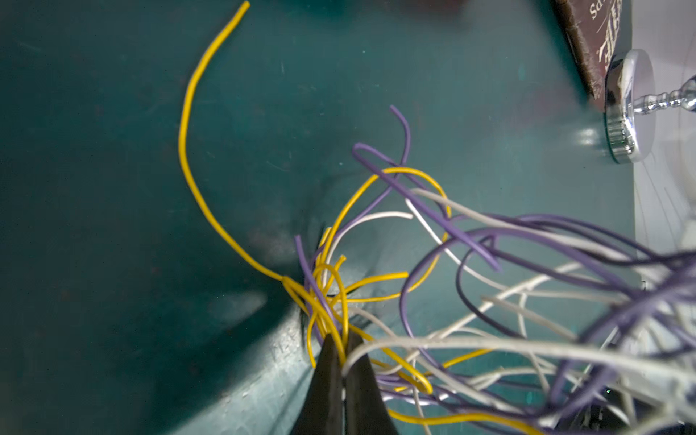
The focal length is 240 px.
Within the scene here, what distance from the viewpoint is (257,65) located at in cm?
10.2

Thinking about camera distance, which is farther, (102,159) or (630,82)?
(630,82)

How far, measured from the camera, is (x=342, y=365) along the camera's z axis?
0.256 ft

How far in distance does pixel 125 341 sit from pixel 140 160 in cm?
5.8

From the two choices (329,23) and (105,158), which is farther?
(329,23)

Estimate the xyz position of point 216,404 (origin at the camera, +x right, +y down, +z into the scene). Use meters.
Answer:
(-0.051, 0.073, 0.097)

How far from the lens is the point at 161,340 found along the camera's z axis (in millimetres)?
88

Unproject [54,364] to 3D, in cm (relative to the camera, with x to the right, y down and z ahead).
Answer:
(-8.9, 4.4, 7.5)

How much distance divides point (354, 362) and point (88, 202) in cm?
9.7

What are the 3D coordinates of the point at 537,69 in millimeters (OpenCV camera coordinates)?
(179, -122, 226)

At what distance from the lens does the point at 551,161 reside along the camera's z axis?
0.245 metres

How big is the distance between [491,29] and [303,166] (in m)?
0.188

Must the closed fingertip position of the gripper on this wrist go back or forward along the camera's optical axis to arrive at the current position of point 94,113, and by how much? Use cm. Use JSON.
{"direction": "back", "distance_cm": 1.8}

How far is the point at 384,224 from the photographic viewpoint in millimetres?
138

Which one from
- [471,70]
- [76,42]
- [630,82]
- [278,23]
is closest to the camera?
[76,42]

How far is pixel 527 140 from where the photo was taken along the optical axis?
219mm

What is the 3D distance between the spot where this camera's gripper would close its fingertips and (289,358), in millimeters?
33

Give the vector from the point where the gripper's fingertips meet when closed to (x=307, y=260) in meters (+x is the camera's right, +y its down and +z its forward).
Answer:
(-0.018, -0.028, 0.020)

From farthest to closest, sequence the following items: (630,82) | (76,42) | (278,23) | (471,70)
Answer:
1. (630,82)
2. (471,70)
3. (278,23)
4. (76,42)

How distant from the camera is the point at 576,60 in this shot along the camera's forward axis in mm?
265

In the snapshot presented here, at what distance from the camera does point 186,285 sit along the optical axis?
91 mm

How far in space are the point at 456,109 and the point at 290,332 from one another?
6.51 inches

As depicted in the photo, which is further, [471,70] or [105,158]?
[471,70]

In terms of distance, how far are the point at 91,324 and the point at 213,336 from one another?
0.037 m

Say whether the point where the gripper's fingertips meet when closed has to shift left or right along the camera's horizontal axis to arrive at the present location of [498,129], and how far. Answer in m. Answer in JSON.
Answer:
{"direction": "right", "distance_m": 0.124}

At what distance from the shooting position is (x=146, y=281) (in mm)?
85

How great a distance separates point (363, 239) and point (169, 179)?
0.088 meters
